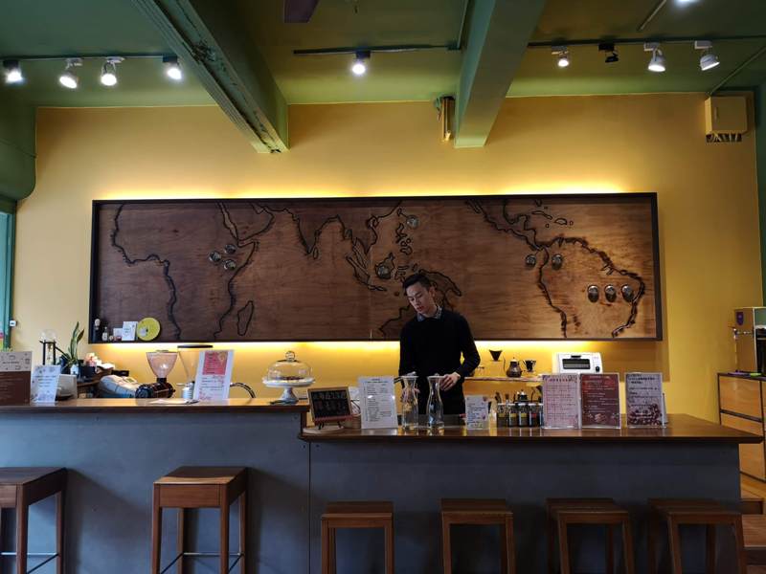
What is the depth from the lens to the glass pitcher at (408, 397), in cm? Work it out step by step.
Edges: (409, 374), (410, 428)
Physical span across the view: about 30.0 cm
Span in pixels = sqrt((410 - 409)^2 + (428 - 374)^2) = 54 px
Focal length: about 600 px
Depth = focal length * physical span / span in pixels = 600 * 30.0 / 54 = 333.3 cm
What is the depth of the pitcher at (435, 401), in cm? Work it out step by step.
Edges: (434, 375), (434, 428)
Physical span across the view: about 30.0 cm
Span in pixels = 428 - 375 = 53 px
Depth = focal length * physical span / span in pixels = 600 * 30.0 / 53 = 339.6 cm
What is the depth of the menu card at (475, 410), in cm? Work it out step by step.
Edges: (477, 394), (477, 430)
Physical span across the view: about 19.9 cm
Span in pixels = 430 - 394 = 36 px
Depth = focal length * physical span / span in pixels = 600 * 19.9 / 36 = 331.7 cm
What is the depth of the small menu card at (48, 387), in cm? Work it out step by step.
Edges: (46, 365), (46, 404)
Physical span across the view: about 22.3 cm
Span in pixels = 404 - 365 = 39 px
Depth = focal length * physical span / span in pixels = 600 * 22.3 / 39 = 343.1 cm
